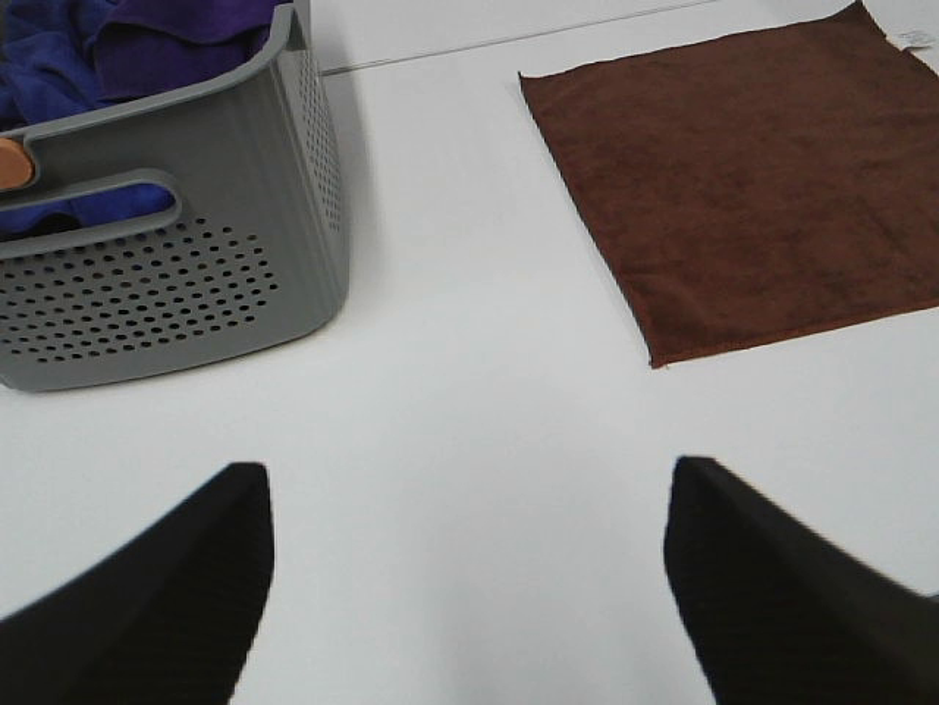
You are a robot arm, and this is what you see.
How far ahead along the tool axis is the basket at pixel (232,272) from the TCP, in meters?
0.295

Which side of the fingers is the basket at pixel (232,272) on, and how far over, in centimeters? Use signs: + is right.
-12.9

